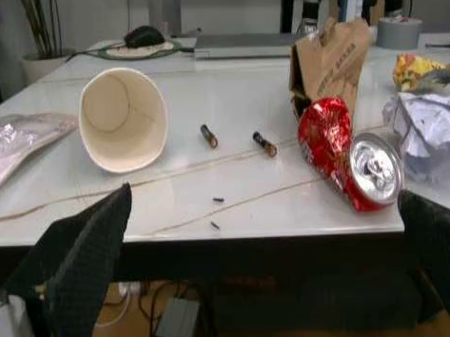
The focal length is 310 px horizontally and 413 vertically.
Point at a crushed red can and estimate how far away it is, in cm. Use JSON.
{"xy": [348, 157], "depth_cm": 27.1}
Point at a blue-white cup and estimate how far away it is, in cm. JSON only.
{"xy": [125, 119], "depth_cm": 35.1}
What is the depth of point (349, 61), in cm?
47.9
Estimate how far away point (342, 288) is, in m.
1.150
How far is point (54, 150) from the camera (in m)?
0.375
